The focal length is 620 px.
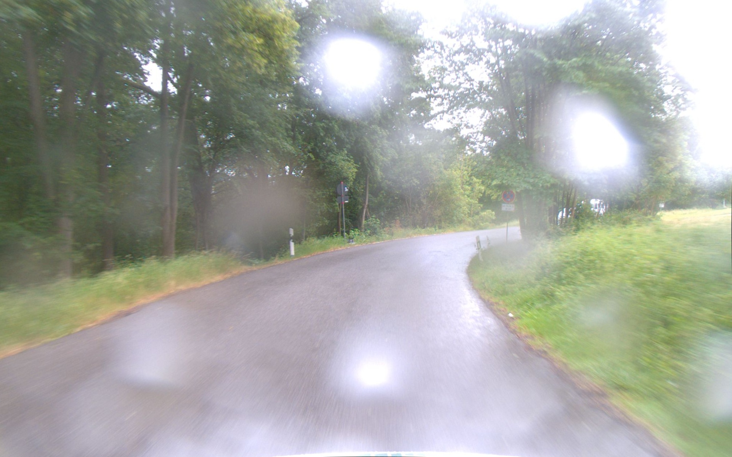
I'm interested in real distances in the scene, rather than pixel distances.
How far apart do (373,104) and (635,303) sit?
2822cm

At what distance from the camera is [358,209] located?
56.8 metres

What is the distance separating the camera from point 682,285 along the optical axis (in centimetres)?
736

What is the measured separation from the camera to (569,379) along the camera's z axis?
6.26 meters

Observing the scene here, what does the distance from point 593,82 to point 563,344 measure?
10893 millimetres

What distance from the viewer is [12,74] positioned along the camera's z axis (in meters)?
19.6

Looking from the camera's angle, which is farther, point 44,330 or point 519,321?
point 519,321

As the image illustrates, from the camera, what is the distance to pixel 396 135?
142ft

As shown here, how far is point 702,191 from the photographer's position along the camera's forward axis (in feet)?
262

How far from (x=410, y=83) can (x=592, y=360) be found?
12.3m

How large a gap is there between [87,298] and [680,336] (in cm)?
836

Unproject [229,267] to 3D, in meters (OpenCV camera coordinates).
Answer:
(-3.76, 1.09, 16.23)

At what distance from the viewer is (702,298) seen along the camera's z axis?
279 inches

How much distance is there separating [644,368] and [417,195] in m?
48.9

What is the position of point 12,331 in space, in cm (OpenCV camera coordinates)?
(-450, 128, 770)

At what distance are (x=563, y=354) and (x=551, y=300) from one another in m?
3.82

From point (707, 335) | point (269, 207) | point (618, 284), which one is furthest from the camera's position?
point (269, 207)

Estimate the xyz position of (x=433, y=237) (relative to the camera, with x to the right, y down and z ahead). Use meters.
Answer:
(3.87, 0.75, 38.71)

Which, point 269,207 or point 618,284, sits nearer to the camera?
point 618,284

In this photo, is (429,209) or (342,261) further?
(429,209)

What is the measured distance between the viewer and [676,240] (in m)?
9.22

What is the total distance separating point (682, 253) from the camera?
7.72m

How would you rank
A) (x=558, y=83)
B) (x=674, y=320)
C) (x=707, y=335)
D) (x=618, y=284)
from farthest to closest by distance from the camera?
1. (x=558, y=83)
2. (x=618, y=284)
3. (x=674, y=320)
4. (x=707, y=335)
